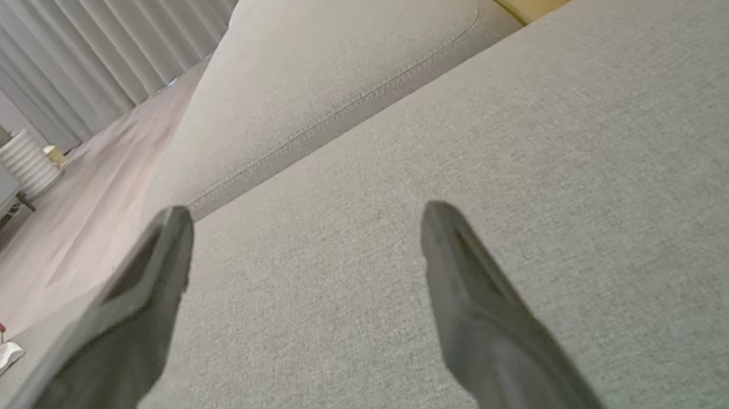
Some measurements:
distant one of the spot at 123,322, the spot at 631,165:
The spot at 631,165
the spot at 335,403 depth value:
251 mm
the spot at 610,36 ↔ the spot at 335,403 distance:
276 mm
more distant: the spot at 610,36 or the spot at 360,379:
The spot at 610,36
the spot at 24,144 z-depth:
3283 mm
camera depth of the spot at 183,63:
3867 mm
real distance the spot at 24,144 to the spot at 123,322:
3828 mm
